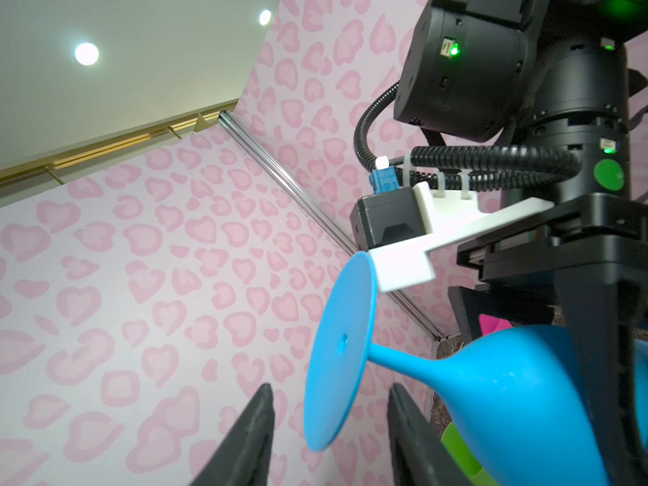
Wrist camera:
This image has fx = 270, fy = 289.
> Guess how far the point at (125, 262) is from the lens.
about 530 mm
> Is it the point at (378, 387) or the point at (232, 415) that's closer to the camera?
the point at (232, 415)
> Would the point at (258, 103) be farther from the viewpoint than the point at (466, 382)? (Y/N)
Y
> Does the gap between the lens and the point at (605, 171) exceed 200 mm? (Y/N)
N
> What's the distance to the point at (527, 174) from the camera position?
about 127 mm
